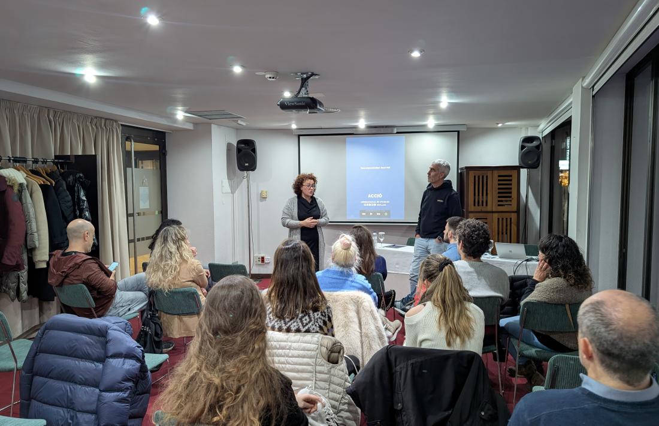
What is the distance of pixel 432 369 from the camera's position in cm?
188

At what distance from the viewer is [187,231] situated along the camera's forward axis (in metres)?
3.75

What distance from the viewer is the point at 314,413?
160cm

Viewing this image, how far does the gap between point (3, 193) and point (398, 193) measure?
5.48 metres

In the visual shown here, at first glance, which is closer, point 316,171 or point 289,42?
point 289,42

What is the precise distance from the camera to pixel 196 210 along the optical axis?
24.0 feet

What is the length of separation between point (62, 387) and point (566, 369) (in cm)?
207

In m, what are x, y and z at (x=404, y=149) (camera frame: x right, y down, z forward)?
(1.26, -1.08, 7.61)

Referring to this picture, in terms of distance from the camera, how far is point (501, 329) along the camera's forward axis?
310 cm

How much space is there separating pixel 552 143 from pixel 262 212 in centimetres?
497

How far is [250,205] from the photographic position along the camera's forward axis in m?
8.04

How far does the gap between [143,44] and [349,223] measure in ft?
17.6

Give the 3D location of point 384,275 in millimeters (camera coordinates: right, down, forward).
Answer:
(530, 599, 4305)

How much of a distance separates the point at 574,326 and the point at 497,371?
1299 mm

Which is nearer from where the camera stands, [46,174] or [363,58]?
[363,58]

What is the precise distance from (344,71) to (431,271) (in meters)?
1.97

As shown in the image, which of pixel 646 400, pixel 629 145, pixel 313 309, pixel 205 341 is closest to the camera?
pixel 646 400

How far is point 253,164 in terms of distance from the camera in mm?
7477

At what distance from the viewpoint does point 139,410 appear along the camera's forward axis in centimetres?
188

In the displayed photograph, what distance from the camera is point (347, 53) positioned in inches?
127

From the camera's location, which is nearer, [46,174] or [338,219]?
[46,174]

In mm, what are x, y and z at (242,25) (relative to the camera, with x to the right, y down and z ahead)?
(-509, -1093, 2627)

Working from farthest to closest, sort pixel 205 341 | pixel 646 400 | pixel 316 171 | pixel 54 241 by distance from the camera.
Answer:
1. pixel 316 171
2. pixel 54 241
3. pixel 205 341
4. pixel 646 400
